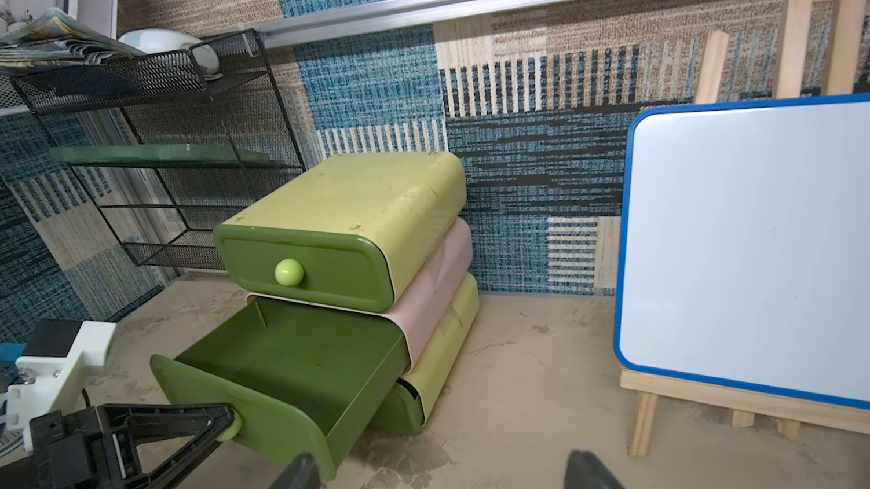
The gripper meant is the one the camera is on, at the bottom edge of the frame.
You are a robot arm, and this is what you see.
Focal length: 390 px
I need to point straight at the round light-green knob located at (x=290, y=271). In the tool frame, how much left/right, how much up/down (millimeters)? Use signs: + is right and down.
(-142, 82)

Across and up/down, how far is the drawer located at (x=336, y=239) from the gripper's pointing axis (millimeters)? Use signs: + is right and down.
(-93, 48)

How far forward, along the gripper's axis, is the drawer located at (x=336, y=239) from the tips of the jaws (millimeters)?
235

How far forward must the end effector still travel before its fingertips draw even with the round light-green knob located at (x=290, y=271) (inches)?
9.7

